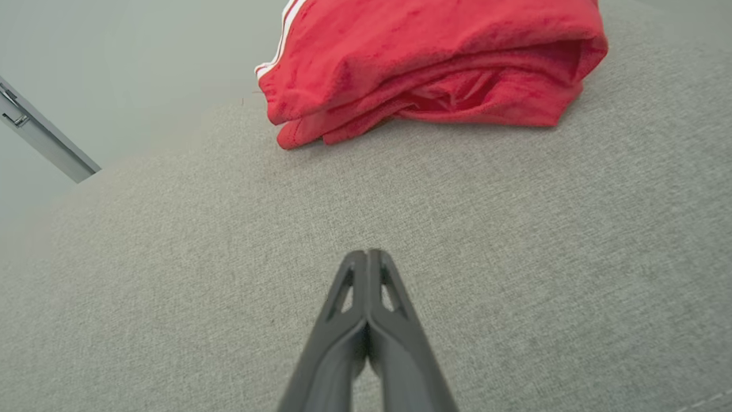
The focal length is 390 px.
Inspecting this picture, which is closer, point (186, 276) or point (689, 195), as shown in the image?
point (689, 195)

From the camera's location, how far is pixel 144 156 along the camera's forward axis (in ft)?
1.299

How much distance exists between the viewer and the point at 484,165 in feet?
0.675

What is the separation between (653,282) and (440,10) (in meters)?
0.162

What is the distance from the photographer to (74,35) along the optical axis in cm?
63.9

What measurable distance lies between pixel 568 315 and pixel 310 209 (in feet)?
0.473

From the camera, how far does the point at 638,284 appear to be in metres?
0.144

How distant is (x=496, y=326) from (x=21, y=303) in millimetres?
369

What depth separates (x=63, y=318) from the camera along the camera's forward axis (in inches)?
10.26

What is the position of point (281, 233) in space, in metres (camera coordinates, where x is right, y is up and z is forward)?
(-0.050, -0.016, 0.229)

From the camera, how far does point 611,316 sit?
0.467 feet

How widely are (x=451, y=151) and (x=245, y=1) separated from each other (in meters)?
0.592

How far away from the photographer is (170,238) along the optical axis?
0.265m

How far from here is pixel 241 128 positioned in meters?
0.327

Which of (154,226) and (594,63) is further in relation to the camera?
(154,226)

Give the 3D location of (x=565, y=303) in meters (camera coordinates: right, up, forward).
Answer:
(0.077, -0.038, 0.152)

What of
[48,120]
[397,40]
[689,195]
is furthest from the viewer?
[48,120]

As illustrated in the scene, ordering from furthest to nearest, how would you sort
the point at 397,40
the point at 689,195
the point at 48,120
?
the point at 48,120
the point at 397,40
the point at 689,195

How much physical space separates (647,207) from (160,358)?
248 mm

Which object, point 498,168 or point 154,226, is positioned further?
point 154,226

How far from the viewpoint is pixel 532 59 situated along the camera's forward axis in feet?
0.659

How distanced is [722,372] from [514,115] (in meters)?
0.139

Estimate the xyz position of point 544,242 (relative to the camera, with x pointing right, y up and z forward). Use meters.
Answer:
(0.076, -0.016, 0.169)
